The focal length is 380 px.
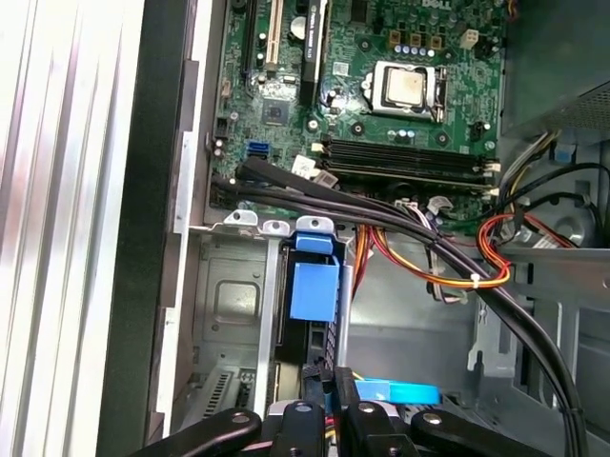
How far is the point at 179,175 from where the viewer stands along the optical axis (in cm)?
16.3

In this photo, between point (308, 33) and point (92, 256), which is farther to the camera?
point (92, 256)

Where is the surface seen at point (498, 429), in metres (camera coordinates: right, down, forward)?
(0.148, 0.151, 0.286)

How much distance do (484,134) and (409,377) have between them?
22.6 cm

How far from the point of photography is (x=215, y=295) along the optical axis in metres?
0.323

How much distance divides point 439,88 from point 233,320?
0.269 metres

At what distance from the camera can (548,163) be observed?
342 mm

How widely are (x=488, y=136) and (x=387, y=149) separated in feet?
0.310

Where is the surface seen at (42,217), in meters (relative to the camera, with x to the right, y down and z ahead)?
(-0.225, -0.014, 0.319)

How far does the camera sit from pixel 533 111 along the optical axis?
0.986ft

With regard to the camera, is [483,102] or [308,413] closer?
[308,413]

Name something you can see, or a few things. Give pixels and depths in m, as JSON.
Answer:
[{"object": "green motherboard", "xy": [381, 86], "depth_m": 0.321}]

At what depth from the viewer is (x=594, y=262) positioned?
21.9cm

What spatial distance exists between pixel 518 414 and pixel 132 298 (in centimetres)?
28.0

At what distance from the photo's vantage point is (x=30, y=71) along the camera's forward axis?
0.322 metres

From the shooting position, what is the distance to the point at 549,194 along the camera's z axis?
342 millimetres

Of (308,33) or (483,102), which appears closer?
(308,33)

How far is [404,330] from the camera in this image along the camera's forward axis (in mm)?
336
